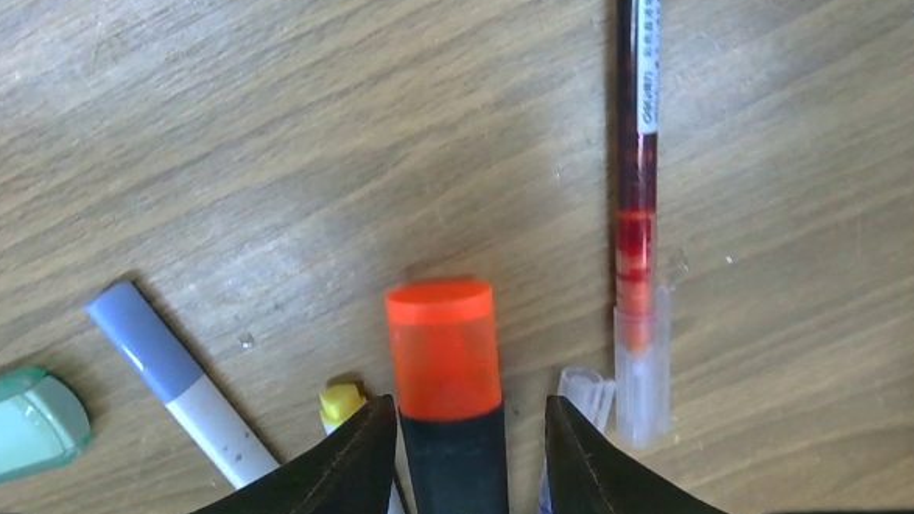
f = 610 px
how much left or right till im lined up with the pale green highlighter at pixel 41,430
Maybe 11.0 centimeters left.
